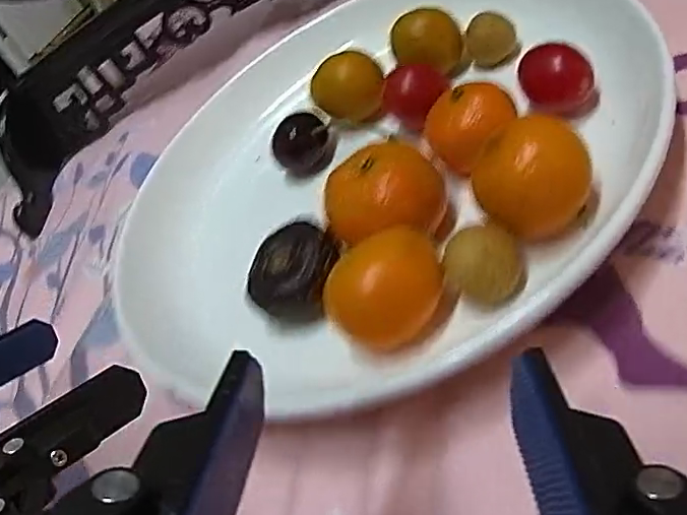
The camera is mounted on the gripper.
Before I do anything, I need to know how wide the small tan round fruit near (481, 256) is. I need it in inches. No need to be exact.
1 inch
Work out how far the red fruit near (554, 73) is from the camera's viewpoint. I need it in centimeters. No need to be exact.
23 centimeters
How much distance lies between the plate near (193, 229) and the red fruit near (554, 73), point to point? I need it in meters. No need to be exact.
0.19 meters
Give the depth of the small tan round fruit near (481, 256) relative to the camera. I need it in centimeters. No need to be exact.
19 centimeters
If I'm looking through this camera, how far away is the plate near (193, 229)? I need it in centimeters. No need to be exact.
30 centimeters
